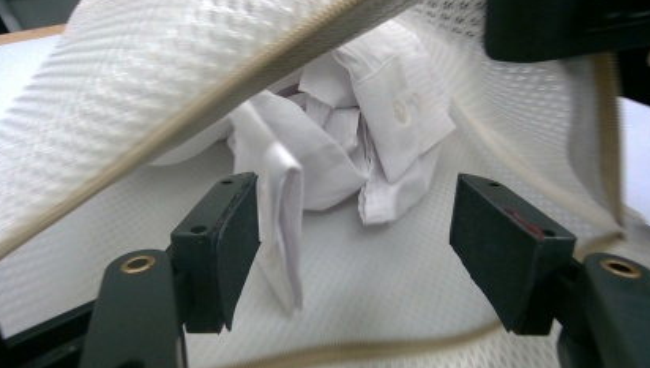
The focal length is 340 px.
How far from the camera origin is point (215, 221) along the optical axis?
7.1cm

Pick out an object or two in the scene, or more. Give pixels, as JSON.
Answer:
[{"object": "crumpled white shirt", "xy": [360, 141]}]

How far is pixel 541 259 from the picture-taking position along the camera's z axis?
67 mm

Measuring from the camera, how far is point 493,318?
14.6 cm

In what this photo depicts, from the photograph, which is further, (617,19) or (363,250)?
(363,250)

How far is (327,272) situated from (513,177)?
0.117 m

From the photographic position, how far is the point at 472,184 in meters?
0.093

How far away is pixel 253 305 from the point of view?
0.470 ft

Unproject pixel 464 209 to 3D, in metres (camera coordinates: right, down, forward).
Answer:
(0.039, 0.007, 0.095)

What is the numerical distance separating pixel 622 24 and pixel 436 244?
12.0cm

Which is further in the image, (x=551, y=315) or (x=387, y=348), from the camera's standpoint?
(x=387, y=348)

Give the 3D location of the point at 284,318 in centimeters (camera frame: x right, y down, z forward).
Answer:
(-1.7, 5.5, 14.1)

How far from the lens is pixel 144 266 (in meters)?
0.064

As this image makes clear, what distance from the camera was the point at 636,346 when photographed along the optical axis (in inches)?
1.92

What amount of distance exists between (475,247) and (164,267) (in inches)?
2.89

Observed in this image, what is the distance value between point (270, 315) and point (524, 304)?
10.0cm

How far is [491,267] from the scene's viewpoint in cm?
8.2
